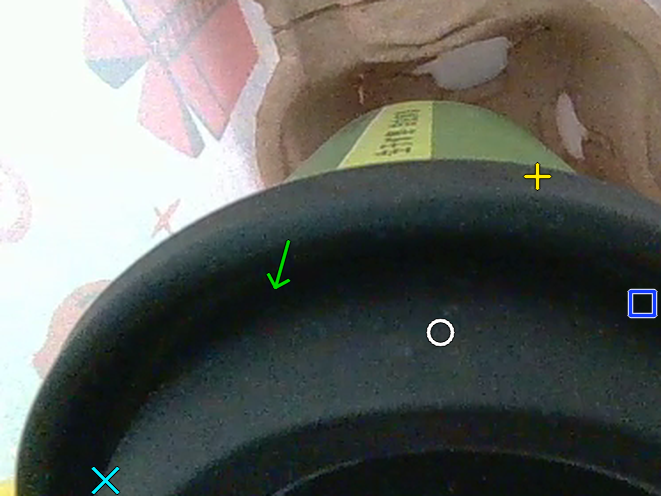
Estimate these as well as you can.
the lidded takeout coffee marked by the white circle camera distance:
5.3 cm
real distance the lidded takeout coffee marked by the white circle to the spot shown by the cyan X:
3.2 cm
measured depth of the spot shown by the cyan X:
6.3 cm
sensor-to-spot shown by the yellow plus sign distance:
5.7 cm
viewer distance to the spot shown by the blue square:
5.9 cm
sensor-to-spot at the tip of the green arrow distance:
6.2 cm
